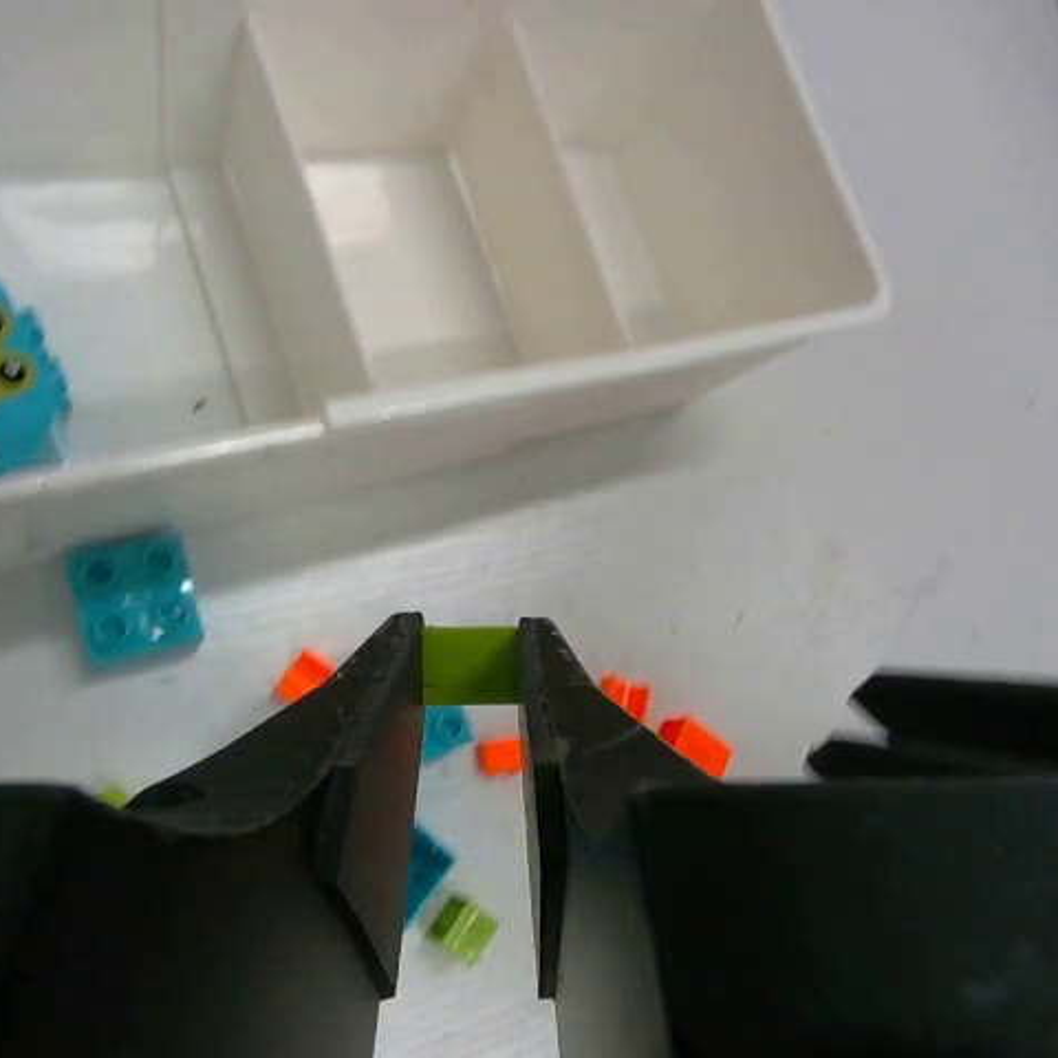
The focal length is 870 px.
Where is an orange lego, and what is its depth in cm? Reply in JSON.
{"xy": [717, 750], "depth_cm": 30.9}
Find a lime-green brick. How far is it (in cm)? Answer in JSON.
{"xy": [472, 662], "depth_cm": 14.2}
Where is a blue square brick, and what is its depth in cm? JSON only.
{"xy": [133, 589], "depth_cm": 24.2}
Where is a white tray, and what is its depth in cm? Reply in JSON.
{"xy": [329, 247], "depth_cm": 23.6}
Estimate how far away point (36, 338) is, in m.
0.239
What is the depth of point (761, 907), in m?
0.031
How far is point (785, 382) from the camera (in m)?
0.387
